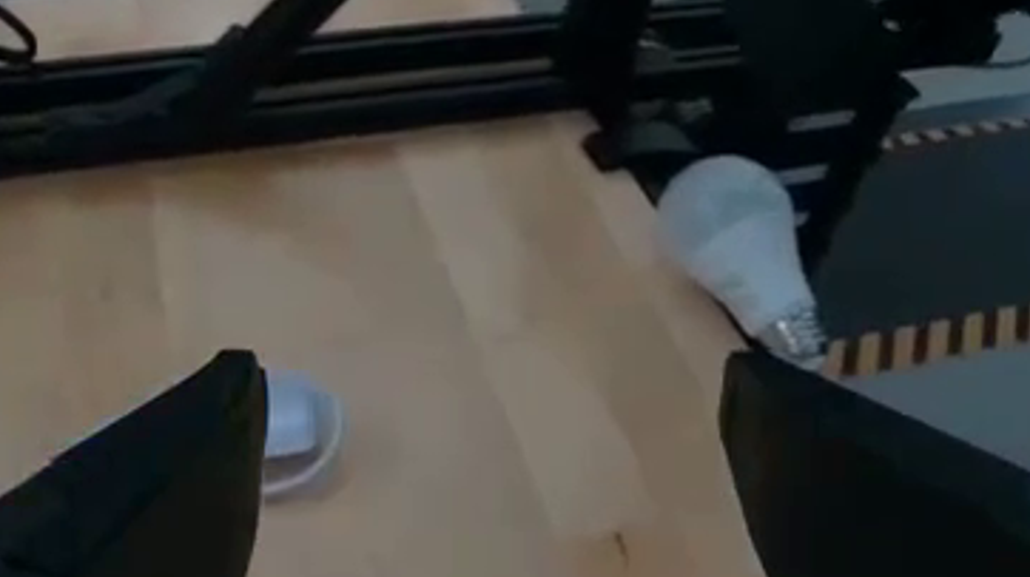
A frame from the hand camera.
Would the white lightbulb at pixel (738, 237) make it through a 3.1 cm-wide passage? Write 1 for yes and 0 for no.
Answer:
0
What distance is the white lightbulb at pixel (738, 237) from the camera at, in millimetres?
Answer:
407 mm
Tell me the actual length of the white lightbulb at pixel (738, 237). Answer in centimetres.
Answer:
8.3 cm
